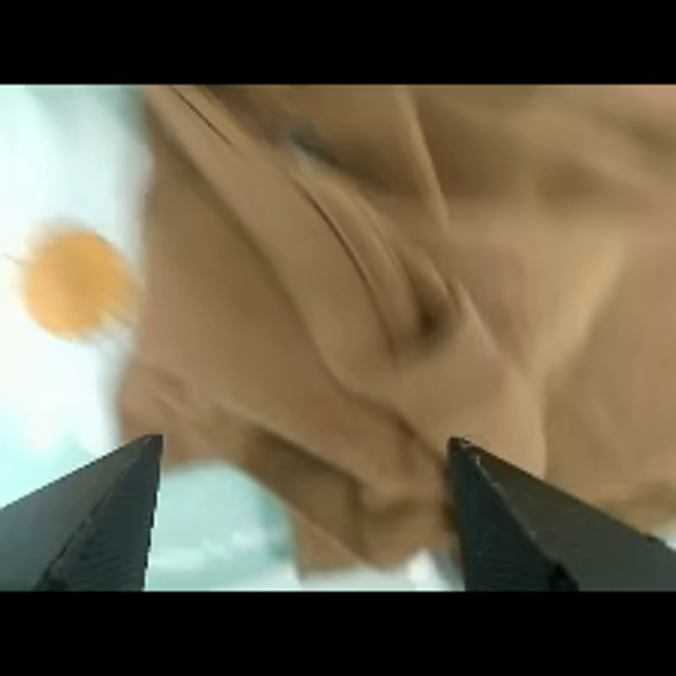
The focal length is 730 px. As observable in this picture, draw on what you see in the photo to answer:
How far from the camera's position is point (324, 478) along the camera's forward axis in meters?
0.310

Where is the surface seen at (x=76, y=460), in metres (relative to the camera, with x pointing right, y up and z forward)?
(-0.088, -0.041, 0.269)

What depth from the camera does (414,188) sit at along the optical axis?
28.3 centimetres

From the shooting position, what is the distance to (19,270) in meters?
0.246

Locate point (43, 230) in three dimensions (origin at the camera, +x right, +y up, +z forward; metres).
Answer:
(-0.092, 0.040, 0.246)

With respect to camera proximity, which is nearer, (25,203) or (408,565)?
(25,203)

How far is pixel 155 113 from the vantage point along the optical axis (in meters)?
0.250

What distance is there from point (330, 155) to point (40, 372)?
13.4 cm

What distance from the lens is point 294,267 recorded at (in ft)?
0.910

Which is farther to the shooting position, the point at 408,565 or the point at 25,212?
the point at 408,565

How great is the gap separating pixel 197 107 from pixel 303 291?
77 millimetres

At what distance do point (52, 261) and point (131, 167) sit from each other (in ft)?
0.139

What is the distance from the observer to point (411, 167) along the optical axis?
11.05 inches

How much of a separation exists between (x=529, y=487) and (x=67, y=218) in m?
0.200

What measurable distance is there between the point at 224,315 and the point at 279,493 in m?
0.081

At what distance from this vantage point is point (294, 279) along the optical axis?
279mm

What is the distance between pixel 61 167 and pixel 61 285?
4.0 cm

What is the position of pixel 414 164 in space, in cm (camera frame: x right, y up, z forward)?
(3.9, 7.2, 28.1)

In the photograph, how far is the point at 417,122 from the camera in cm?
28.1

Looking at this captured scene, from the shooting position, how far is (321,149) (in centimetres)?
27.6
